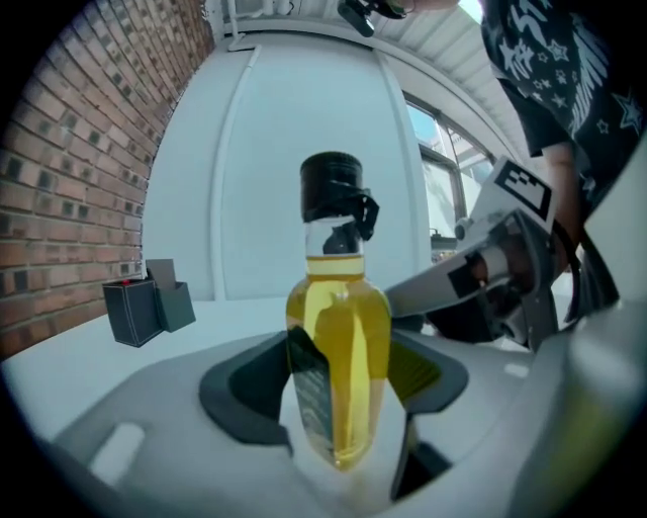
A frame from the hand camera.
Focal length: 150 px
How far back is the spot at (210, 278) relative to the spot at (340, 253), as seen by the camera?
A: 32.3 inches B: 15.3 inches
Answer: B
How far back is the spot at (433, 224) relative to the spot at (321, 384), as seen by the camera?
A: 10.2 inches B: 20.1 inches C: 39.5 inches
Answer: C
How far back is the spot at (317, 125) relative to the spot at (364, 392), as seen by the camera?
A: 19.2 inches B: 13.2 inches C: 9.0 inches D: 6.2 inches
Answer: A
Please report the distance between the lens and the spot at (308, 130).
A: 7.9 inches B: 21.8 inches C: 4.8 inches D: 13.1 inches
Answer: B
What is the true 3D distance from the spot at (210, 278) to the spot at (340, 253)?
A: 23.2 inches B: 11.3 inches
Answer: A
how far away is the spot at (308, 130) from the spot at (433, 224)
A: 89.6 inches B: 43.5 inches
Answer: B
